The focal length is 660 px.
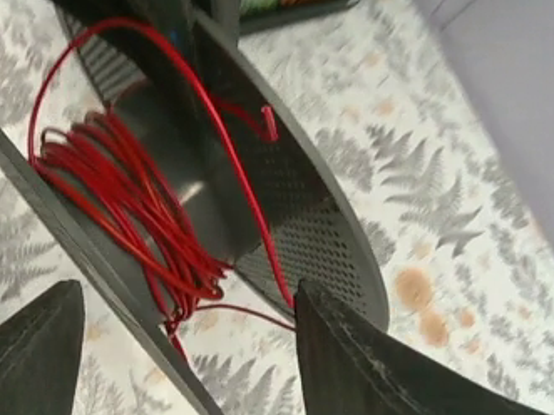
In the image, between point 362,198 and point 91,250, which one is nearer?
point 91,250

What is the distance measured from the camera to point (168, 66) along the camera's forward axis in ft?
0.629

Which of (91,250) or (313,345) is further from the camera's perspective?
(91,250)

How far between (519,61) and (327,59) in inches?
7.71

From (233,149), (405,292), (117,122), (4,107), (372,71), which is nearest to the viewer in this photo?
(233,149)

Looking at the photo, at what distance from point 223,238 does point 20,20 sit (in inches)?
17.03

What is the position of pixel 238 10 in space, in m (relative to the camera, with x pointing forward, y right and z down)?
(0.190, -0.011, -0.057)

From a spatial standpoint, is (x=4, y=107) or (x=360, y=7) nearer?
(x=4, y=107)

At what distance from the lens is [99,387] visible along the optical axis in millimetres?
486

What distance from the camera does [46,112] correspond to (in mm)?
550

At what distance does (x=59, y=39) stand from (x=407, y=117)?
14.20 inches

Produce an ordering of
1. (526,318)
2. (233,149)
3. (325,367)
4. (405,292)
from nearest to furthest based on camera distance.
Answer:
(325,367) < (233,149) < (405,292) < (526,318)

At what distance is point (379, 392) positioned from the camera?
0.085 m

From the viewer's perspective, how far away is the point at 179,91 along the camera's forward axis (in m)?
0.203

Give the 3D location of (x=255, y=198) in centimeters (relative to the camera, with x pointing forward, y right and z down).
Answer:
(22.5, -0.8, -0.3)

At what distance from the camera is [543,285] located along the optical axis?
693mm

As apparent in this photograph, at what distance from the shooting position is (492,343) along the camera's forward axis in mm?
642

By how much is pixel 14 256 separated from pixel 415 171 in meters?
0.399

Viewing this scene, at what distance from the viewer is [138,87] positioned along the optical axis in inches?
9.24

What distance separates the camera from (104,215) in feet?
0.711

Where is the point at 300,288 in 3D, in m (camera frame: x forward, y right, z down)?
(0.142, 0.005, 0.017)

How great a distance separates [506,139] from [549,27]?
12.5cm

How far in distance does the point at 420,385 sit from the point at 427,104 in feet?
2.183
